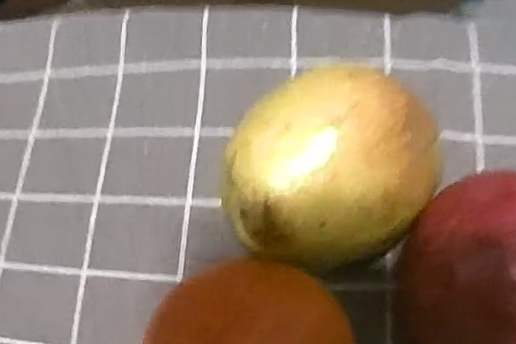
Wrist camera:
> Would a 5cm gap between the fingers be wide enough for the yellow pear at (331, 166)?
No.
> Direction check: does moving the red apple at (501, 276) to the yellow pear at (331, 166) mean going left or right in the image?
Left.
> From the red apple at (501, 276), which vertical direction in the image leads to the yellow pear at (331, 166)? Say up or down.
Up.
